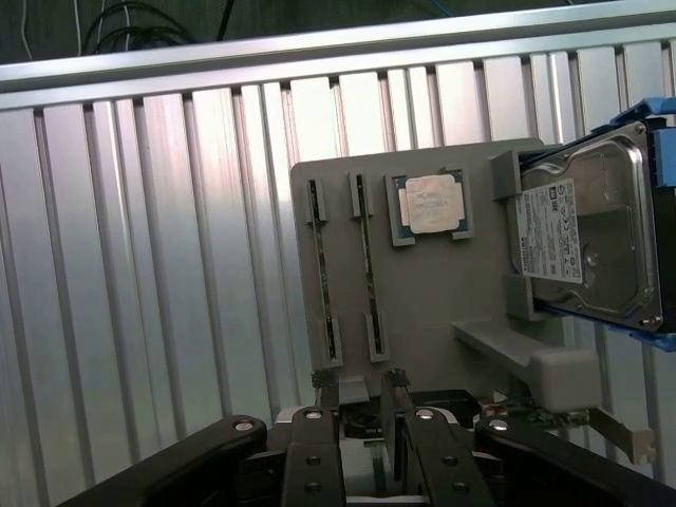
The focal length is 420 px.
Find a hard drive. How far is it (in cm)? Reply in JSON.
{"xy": [583, 216], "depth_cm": 23.2}
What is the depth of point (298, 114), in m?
0.338
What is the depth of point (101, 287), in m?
0.335
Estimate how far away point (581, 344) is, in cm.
34.8
